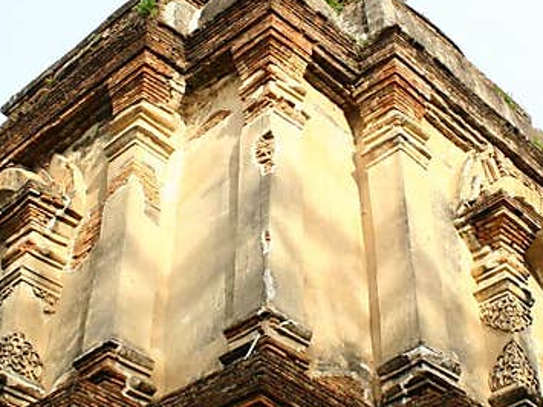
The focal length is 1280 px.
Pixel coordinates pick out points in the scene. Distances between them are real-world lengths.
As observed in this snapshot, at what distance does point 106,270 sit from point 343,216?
183 cm

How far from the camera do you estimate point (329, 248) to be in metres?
9.24

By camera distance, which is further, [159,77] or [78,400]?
[159,77]

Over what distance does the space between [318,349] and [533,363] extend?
1961mm

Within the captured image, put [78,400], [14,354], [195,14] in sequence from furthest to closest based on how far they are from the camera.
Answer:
[195,14] > [14,354] > [78,400]

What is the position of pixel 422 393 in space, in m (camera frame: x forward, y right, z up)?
(8.18, 0.97, -1.22)

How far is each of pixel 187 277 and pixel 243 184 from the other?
0.78 m

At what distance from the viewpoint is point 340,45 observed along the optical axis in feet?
35.1

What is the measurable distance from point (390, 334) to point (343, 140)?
208cm

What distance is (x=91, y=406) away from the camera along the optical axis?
25.5ft

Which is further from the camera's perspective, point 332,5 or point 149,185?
point 332,5

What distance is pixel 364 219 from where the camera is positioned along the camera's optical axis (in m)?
9.80

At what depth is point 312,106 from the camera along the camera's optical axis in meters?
10.2

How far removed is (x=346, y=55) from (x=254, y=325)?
10.9ft

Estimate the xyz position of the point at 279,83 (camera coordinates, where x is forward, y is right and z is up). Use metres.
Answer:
(9.83, 0.06, 0.92)

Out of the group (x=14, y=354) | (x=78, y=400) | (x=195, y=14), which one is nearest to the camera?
(x=78, y=400)

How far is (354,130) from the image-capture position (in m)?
10.5

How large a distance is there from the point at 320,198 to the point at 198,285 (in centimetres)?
119

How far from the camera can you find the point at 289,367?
7.71 metres

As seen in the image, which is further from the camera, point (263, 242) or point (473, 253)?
point (473, 253)

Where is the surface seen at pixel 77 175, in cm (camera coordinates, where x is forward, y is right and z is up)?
(1080, -163, 24)

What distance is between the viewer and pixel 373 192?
9885 mm

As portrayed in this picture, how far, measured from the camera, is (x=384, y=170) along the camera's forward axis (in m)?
9.95
